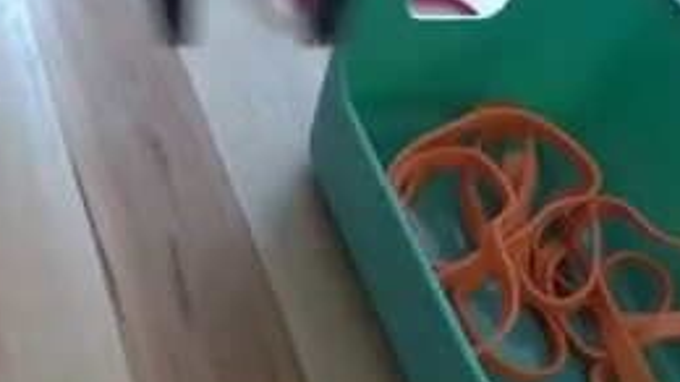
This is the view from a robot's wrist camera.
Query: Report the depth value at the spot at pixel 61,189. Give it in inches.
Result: around 8.6 inches
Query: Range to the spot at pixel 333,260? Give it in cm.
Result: around 23.7 centimetres
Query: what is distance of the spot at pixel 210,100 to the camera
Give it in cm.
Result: around 26.0 centimetres
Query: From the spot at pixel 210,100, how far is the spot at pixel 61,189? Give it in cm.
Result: around 6.0 centimetres
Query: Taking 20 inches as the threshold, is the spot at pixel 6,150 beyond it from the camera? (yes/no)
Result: no
